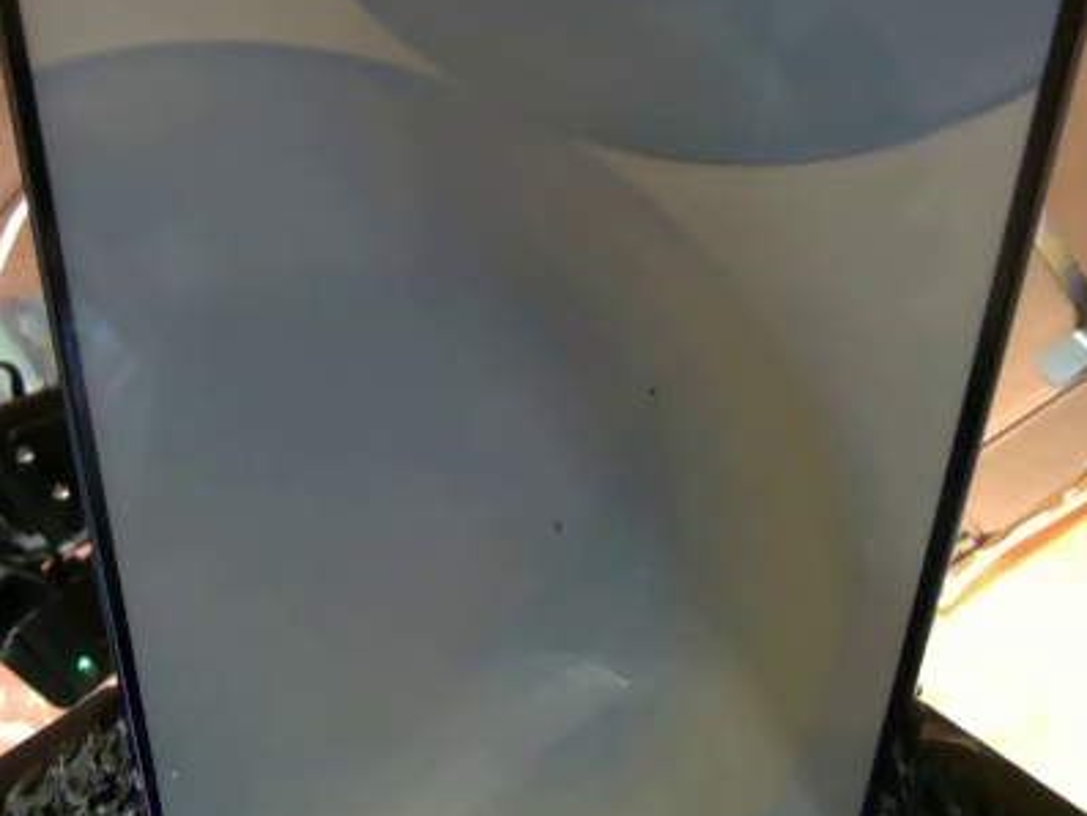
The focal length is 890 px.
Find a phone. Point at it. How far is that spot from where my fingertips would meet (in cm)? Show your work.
Where the fingertips would meet: pixel (517, 735), depth ≈ 9.5 cm
Phone: pixel (538, 212), depth ≈ 7.0 cm
Ahead = object depth − fingertip depth = 7.0 − 9.5 = -2.5 cm
Right of the fingertips ≈ 0.2 cm
Down from the fingertips ≈ -5.0 cm
Straight-line distance = √(ahead² + right² + down²) = √((-2.5)² + 0.2² + (-5.0)²) = 5.6 cm
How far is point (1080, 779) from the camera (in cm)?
109.8
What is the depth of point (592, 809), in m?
0.09
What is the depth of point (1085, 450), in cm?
98.8
